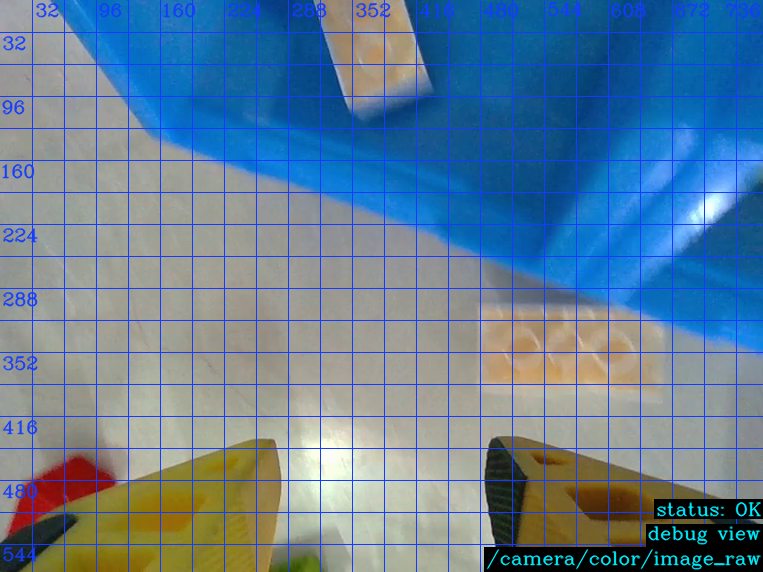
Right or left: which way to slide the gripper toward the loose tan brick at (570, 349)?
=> Pretty sure it's right.
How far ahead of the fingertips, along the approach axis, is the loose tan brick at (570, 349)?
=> Around 0.077m to go.
